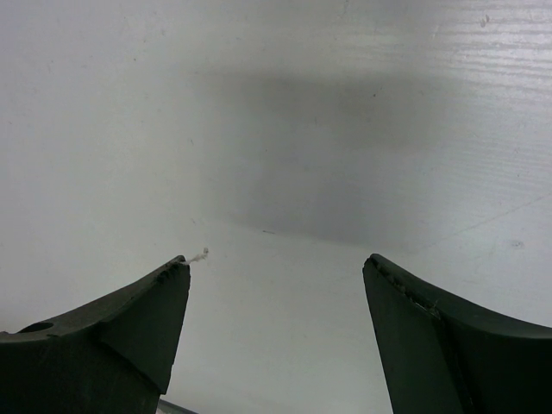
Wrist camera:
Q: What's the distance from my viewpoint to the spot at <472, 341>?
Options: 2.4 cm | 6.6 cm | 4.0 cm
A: 6.6 cm
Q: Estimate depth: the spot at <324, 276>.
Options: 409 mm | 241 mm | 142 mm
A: 241 mm
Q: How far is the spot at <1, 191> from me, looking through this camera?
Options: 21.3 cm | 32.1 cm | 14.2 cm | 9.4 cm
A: 32.1 cm
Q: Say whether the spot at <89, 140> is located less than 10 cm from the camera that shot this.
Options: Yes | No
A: No
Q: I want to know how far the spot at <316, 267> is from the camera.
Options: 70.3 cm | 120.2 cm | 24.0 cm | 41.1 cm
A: 24.0 cm
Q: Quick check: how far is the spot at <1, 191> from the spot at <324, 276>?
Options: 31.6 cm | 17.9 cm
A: 31.6 cm
